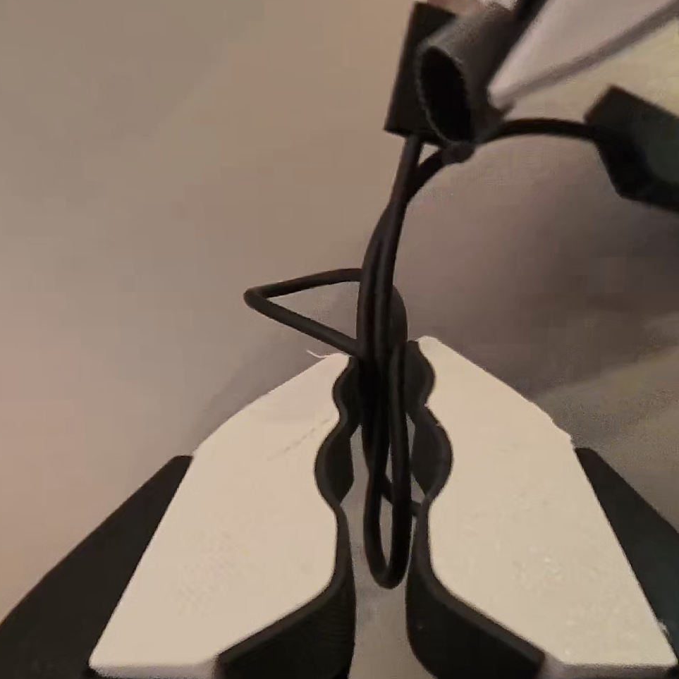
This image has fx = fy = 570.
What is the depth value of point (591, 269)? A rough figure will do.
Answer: About 21 centimeters.
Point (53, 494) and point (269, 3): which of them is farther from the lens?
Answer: Point (269, 3).
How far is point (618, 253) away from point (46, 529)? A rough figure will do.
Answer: About 24 centimeters.
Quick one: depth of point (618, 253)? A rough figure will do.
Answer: About 22 centimeters.
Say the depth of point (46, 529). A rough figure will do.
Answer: About 21 centimeters.
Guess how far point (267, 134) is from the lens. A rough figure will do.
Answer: About 25 centimeters.
